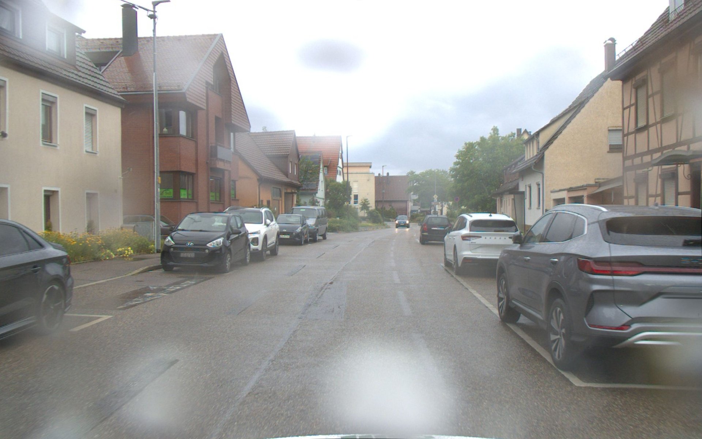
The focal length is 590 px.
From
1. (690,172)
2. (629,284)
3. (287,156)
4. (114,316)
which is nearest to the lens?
(629,284)

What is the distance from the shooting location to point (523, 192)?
37828mm

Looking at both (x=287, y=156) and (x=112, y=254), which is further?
(x=287, y=156)

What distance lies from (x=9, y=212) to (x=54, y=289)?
11.0 metres

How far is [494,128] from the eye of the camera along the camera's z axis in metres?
60.5

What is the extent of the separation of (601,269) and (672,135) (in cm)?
1225

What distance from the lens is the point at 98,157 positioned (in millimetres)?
20939

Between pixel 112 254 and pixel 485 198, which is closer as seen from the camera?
pixel 112 254

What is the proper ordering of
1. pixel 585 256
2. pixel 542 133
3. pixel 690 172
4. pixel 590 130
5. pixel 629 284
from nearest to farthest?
pixel 629 284
pixel 585 256
pixel 690 172
pixel 590 130
pixel 542 133

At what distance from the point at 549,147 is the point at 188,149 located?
1866cm

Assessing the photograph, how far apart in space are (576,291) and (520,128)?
69991 mm

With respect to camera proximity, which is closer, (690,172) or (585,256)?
(585,256)

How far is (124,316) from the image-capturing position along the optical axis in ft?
28.6

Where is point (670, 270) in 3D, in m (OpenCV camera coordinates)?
(2.80, 0.46, 5.26)

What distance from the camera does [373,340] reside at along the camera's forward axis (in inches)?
297

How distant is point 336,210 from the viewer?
2982 inches

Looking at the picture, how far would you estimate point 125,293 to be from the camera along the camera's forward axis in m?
11.1

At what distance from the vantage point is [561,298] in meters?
6.42

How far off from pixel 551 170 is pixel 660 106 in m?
14.6

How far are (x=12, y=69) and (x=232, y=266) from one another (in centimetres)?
833

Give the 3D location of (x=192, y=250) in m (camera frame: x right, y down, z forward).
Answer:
(-4.05, 0.81, 14.51)

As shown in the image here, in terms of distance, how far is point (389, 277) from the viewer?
15020mm

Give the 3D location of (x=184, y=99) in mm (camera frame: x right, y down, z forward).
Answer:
(-8199, -5254, 28027)
